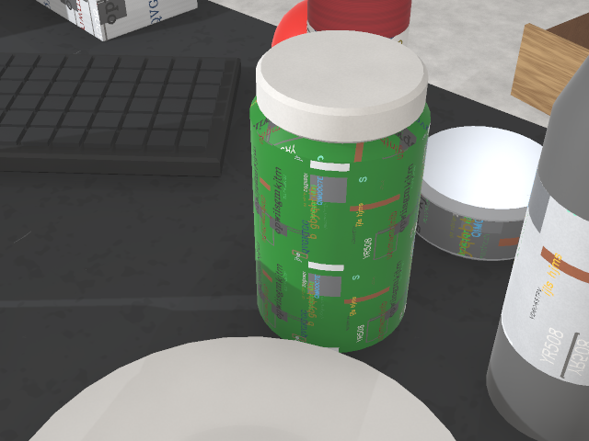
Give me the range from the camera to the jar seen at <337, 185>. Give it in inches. 11.5 inches
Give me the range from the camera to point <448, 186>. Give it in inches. 15.8 inches
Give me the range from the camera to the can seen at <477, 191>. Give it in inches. 15.6 inches
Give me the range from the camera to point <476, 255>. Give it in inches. 15.8 inches
